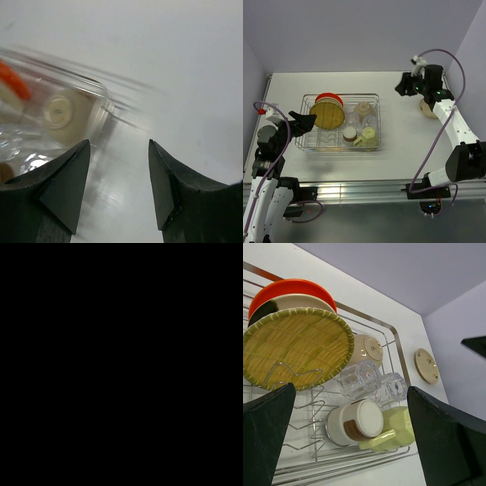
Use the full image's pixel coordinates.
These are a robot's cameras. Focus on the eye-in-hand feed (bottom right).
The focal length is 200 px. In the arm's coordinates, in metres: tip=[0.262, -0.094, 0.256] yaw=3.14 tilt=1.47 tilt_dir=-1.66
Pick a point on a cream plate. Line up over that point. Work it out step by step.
Cream plate: pixel (290, 299)
Going straight down, the gripper lands at: (252, 439)
Gap right in the picture ≈ -0.033 m, ignoring height (the point only appears right of the landing spot because of the viewpoint)
Gap up in the picture ≈ 0.174 m
Picture right, in the arm's axes = (cos(yaw), sin(yaw)) = (cos(3.14), sin(3.14)) = (-1.000, 0.002)
Picture up, in the arm's axes = (-sin(yaw), cos(yaw)) = (-0.002, -1.000)
Move = gap right * picture right + gap up * picture up = -0.033 * (-1.000, 0.002) + 0.174 * (-0.002, -1.000) = (0.033, -0.174) m
Target = tip + move = (0.262, -0.094) + (0.033, -0.174) = (0.295, -0.268) m
Distance to move = sqrt(0.033^2 + (-0.174)^2) = 0.177 m
Already lined up (within 0.02 m)? 0.177 >= 0.02, so no
